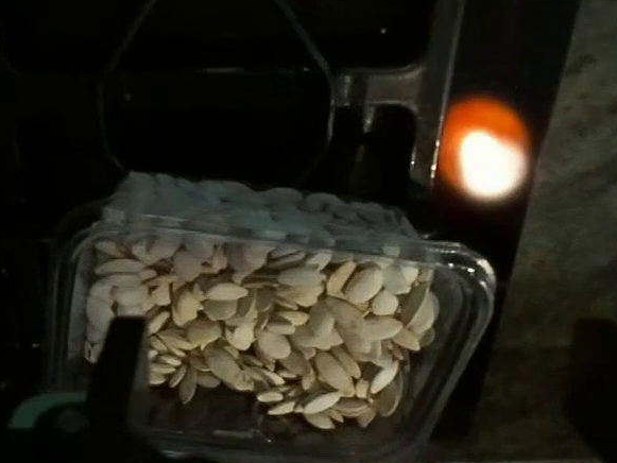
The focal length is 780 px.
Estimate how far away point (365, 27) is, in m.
0.362
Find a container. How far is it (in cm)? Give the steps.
Pixel: (237, 262)
Edges: (51, 296), (469, 354)
Apparent span = √((469 - 51)² + (354 - 296)²) = 422 px
Physical span ≈ 18.8 cm
Depth = focal length · physical span / apparent span = 780 · 18.8 / 422 = 34.7 cm
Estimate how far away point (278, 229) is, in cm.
31.3
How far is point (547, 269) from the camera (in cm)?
47.3
